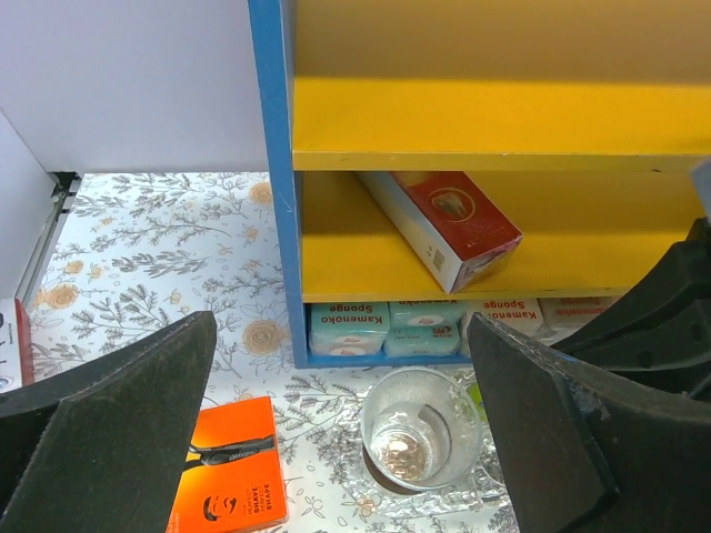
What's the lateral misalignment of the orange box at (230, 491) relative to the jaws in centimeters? left 9.2 cm
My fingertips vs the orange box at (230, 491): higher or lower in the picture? higher
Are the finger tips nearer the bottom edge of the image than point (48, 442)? no
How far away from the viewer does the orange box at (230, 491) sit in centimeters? 34.6 cm
